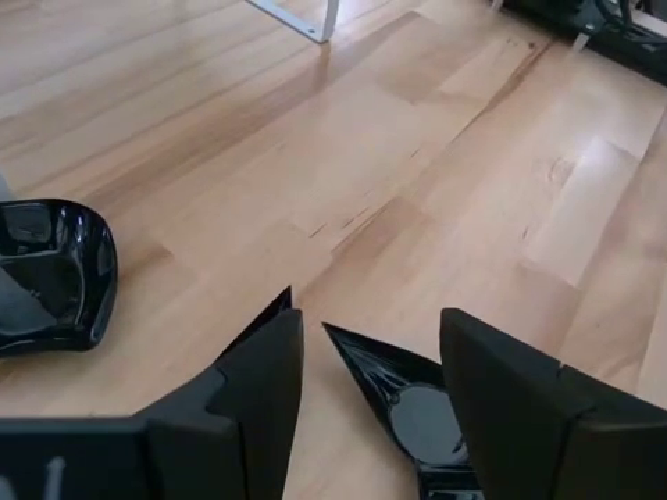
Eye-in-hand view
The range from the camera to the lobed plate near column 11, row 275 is 22.1 cm.
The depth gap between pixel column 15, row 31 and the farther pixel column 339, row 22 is 10.0 cm.
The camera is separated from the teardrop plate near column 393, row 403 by 21.9 cm.
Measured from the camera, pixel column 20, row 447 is 3.4 cm away.
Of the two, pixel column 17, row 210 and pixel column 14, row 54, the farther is pixel column 14, row 54.
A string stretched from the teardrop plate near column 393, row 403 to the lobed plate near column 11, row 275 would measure 19.9 cm.
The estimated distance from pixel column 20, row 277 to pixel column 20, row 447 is 22.8 cm.
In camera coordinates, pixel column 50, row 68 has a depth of 34.4 cm.
